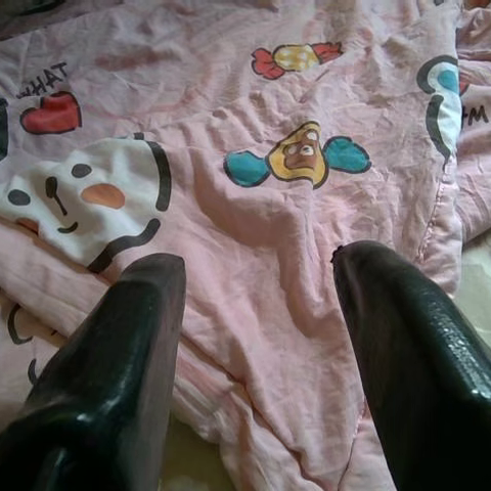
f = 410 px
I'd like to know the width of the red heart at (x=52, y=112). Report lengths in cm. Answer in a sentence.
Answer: The breadth of the red heart at (x=52, y=112) is about 6.4 centimetres.
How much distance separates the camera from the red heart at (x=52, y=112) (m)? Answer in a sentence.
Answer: In camera coordinates, the red heart at (x=52, y=112) has a depth of 0.459 metres.
